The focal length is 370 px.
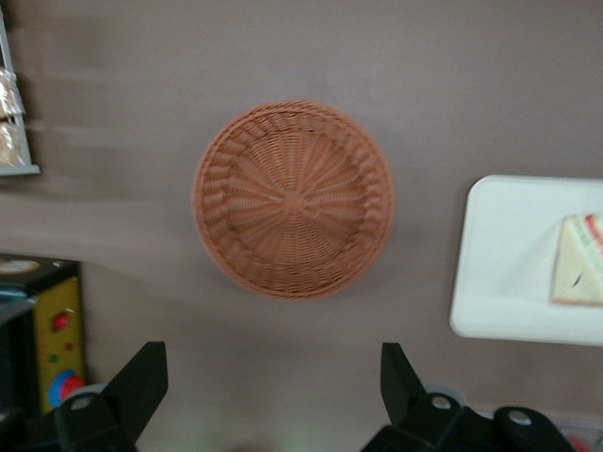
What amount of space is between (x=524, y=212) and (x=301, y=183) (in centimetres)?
35.0

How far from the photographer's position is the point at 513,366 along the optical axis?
626 mm

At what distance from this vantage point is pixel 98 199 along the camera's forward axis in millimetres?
603

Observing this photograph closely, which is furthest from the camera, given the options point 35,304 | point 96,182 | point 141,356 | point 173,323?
point 173,323

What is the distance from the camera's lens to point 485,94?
0.54 meters

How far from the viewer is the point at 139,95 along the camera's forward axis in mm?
563

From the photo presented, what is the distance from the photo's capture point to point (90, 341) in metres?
0.66

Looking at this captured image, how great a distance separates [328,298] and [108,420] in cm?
53.1

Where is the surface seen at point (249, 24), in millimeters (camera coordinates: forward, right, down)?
(532, -80, -302)

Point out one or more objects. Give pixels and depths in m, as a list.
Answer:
- basket (294,200): 0.573 m

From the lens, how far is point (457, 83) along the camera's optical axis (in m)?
0.53

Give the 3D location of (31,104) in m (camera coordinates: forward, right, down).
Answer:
(0.575, -0.431, -0.201)

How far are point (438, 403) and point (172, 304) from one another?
1.980 feet

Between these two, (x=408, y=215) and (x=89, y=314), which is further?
(x=89, y=314)

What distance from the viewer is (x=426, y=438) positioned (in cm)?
8.8

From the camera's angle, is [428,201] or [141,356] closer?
[141,356]

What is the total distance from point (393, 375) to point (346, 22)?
53.4 cm

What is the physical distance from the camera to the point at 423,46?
526 mm
